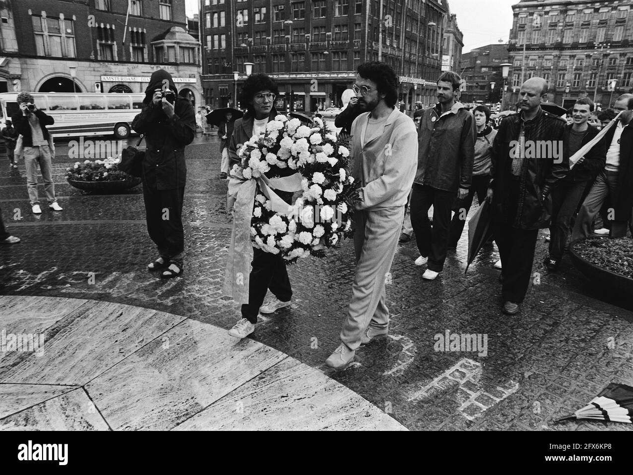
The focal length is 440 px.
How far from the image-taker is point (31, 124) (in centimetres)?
819

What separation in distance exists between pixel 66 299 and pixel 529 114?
5.08 meters

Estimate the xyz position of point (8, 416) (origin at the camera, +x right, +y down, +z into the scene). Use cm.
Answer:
(-202, 117, 287)

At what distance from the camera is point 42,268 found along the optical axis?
219 inches

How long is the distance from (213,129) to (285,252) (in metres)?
33.1

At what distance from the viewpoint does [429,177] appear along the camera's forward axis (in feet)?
17.5

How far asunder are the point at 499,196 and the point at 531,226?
48 cm

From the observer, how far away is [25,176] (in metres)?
12.9

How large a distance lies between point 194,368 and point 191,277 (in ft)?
6.46

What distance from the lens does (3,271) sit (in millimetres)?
5434

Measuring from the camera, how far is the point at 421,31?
75.7 m

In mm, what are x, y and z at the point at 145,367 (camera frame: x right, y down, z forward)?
(-1343, 1024, 3448)

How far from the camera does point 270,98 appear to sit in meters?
3.94

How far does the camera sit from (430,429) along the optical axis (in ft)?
9.22

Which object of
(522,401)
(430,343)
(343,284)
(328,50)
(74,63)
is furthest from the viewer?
(328,50)

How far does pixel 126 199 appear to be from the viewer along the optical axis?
9.60 meters

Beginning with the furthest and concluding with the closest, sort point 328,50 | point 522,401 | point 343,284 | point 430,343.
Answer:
point 328,50, point 343,284, point 430,343, point 522,401

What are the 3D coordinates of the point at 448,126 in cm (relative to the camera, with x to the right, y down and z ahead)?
(158, -133, 525)

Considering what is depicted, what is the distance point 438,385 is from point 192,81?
45.3 metres

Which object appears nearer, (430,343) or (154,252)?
(430,343)

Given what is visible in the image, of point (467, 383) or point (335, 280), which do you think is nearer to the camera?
point (467, 383)

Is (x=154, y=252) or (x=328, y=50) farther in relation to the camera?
(x=328, y=50)

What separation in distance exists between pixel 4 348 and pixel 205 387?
1911mm
